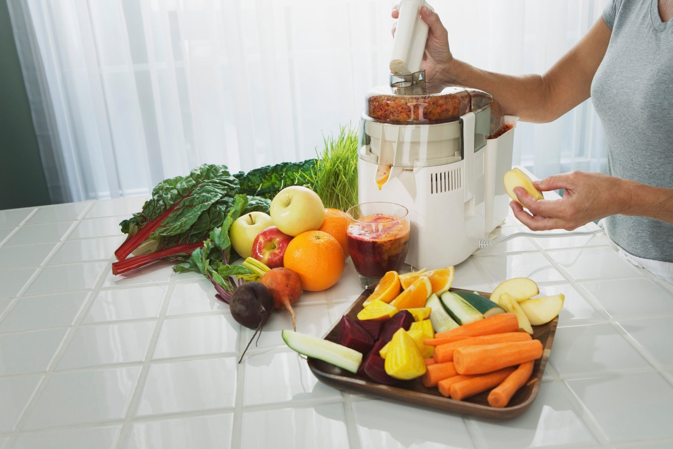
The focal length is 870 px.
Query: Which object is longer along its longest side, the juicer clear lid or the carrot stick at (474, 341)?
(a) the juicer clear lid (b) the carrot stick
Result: (a)
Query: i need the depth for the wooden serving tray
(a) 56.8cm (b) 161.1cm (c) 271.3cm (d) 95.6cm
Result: (d)
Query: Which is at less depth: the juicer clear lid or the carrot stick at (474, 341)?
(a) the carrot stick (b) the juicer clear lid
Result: (a)
